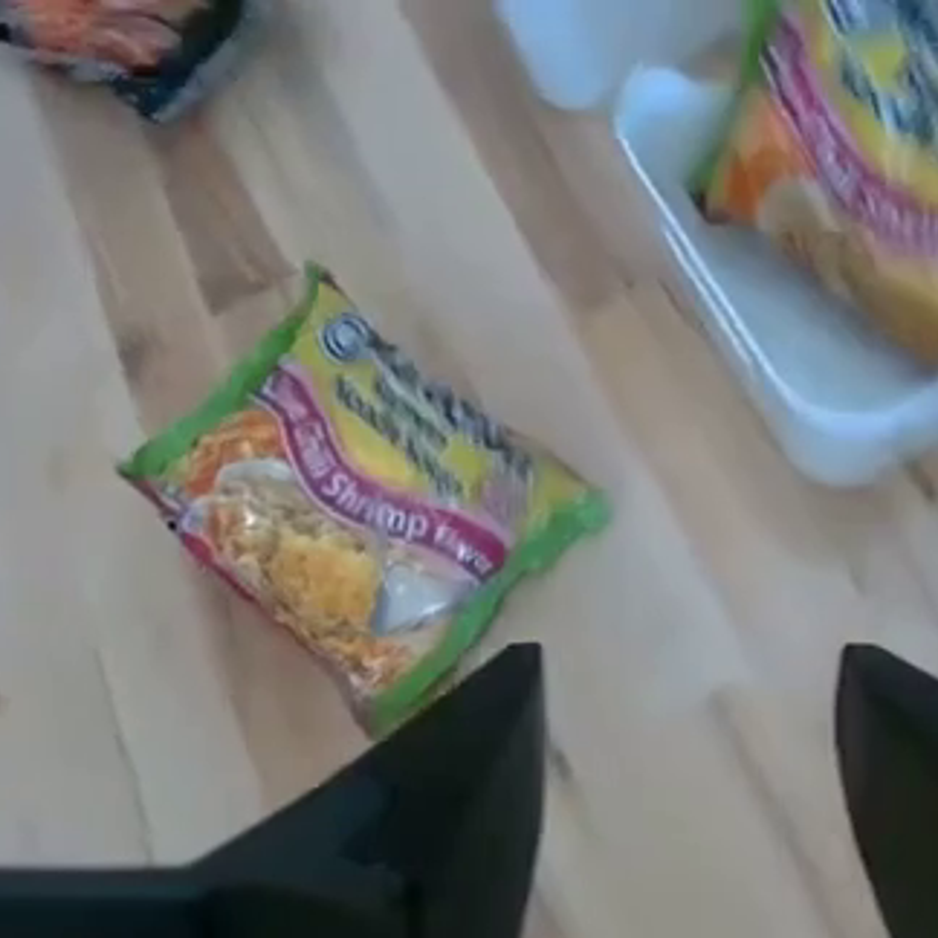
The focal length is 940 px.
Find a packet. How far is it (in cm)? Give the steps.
Position in the image: (343, 487)
Endpoints: (257, 601), (457, 395)
Span in pixels = sqrt((457 - 257)^2 + (601 - 395)^2) = 287 px
Actual span: about 9.6 cm
Depth = focal length * actual span / span in pixels = 940 * 9.6 / 287 = 31.4 cm
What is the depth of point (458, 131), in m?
0.399
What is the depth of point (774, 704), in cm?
31.0
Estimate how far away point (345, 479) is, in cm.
31.9
